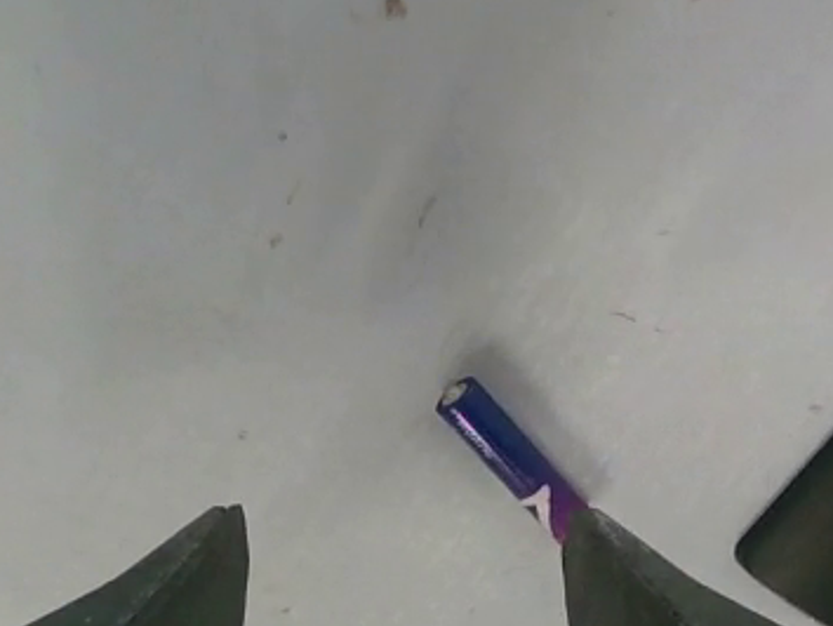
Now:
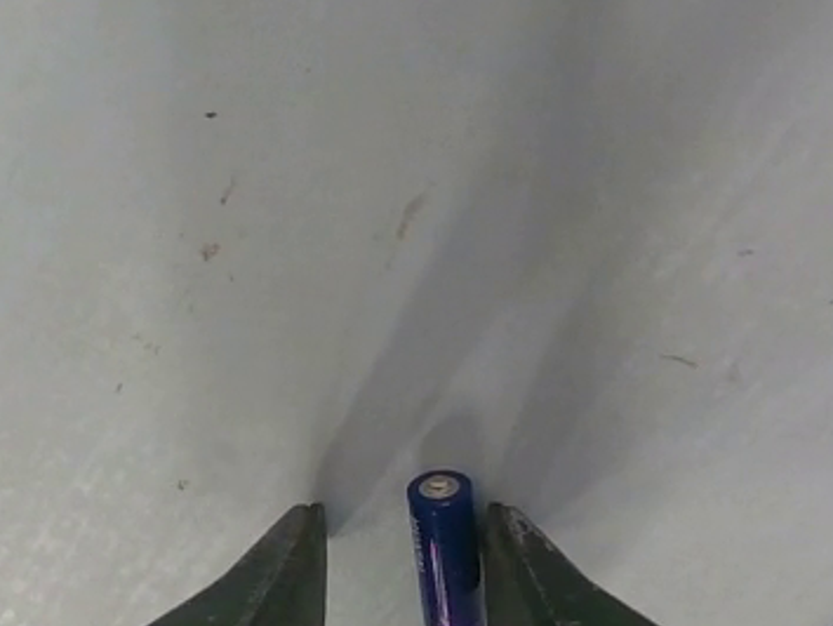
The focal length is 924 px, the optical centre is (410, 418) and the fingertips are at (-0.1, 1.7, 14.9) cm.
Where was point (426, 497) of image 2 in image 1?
[451, 405]
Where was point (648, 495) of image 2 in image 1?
[607, 424]
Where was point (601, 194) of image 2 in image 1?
[562, 193]
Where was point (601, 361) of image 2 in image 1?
[567, 319]
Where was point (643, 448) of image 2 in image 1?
[601, 385]
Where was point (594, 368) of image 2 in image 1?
[563, 323]
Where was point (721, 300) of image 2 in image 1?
[649, 269]
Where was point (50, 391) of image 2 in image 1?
[138, 360]
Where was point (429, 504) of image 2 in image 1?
[458, 408]
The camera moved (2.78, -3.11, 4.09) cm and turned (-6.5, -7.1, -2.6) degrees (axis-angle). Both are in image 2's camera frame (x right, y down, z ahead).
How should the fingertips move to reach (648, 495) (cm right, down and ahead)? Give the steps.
Same point in image 1: (607, 424)
Lens distortion: small
Corrected for the turn = (607, 424) rotated by (6.5, 7.1, 2.6) degrees = (734, 329)
Shift in y = 329 - 495 = -166 px
Pixels from centre = 329 - 418 = -89 px
Depth = (focal length * move down - pixels from centre * move ahead) / shift = (924 * (-3.11) - (-89) * 4.09) / (-166) = (-2873.64 - (-364.01)) / (-166) = -2509.63 / (-166) = 15.1 cm
Right of the camera = (x - centre x) * depth / focal length = (648 - 410) * 15.1 / 924 = 3.9 cm
Down from the camera = (y - centre y) * depth / focal length = (495 - 418) * 15.1 / 924 = 1.3 cm
From the fingertips = (right, down, depth) - fingertips = (3.9, 1.3, 15.1) - (-0.1, 1.7, 14.9) = (4.0, -0.4, 0.2) cm
Between the fingers? maybe
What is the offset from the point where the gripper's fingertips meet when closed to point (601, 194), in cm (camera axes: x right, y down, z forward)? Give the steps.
Same point in image 1: (562, 193)
Lens distortion: small
Corrected for the turn = (562, 193) rotated by (6.5, 7.1, 2.6) degrees = (704, 80)
Shift in y = 80 - 194 = -114 px
Pixels from centre = 80 - 418 = -338 px
Depth = (focal length * move down - pixels from centre * move ahead) / shift = (924 * (-3.11) - (-338) * 4.09) / (-114) = (-2873.64 - (-1382.42)) / (-114) = -1491.22 / (-114) = 13.1 cm
Right of the camera = (x - centre x) * depth / focal length = (601 - 410) * 13.1 / 924 = 2.7 cm
Down from the camera = (y - centre y) * depth / focal length = (194 - 418) * 13.1 / 924 = -3.2 cm
From the fingertips = (right, down, depth) - fingertips = (2.7, -3.2, 13.1) - (-0.1, 1.7, 14.9) = (2.8, -4.9, -1.8) cm
Between the fingers? no
